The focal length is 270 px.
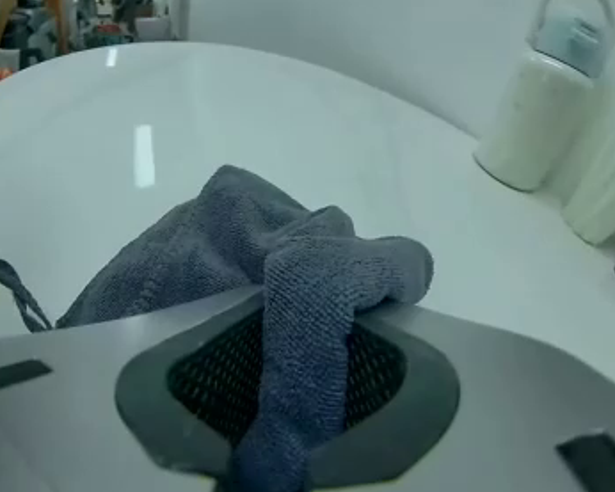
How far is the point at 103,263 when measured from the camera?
12.1 centimetres

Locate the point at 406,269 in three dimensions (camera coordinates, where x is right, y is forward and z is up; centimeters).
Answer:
(3.9, 10.7, -1.0)

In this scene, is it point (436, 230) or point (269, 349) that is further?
point (436, 230)

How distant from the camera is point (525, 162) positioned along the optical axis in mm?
220

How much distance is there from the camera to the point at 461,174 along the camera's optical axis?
0.241 m

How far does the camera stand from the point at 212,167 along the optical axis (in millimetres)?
183

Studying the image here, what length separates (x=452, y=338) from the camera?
0.076 m

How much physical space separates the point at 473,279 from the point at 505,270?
0.112 feet

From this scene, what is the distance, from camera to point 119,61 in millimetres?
285

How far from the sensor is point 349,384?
0.318 ft

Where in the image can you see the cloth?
(263, 251)

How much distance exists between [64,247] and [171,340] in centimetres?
10.5

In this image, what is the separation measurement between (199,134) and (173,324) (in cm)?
18.0

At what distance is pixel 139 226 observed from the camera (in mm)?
140

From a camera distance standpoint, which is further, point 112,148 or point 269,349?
point 112,148

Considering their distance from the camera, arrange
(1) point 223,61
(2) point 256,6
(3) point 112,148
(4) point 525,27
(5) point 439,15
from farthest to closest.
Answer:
(2) point 256,6 → (1) point 223,61 → (5) point 439,15 → (4) point 525,27 → (3) point 112,148

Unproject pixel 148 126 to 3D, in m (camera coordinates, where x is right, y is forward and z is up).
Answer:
(-0.142, 0.197, 0.097)

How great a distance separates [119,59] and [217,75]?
0.579 feet
